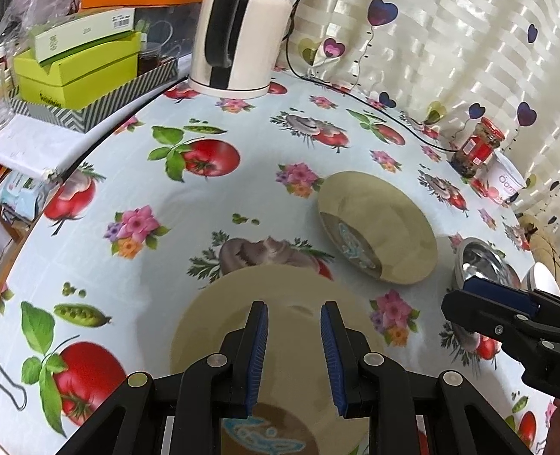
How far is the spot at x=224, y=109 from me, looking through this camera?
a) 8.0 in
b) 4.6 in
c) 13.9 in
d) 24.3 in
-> c
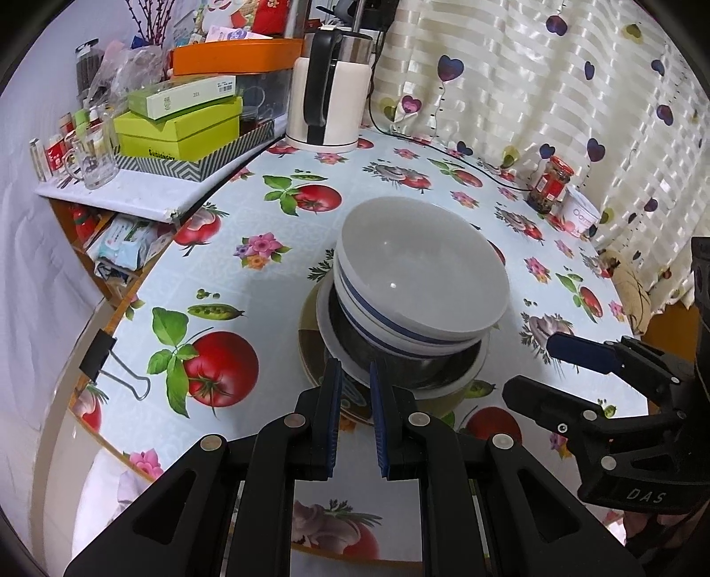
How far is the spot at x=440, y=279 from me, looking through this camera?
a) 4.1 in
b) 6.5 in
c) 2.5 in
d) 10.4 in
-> b
